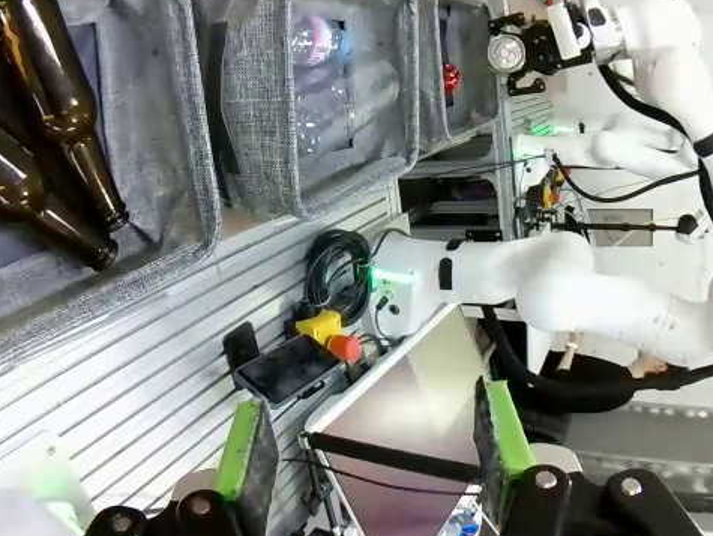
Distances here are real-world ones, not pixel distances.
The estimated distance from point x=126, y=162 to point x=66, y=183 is 6.8 centimeters.
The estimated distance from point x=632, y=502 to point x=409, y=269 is 87.3 centimeters.
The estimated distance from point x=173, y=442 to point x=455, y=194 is 190.7 centimeters.
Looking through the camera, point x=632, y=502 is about 8.8 centimeters away.
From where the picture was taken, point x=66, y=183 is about 32.8 centimeters away.
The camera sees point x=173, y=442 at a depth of 62.5 centimeters.
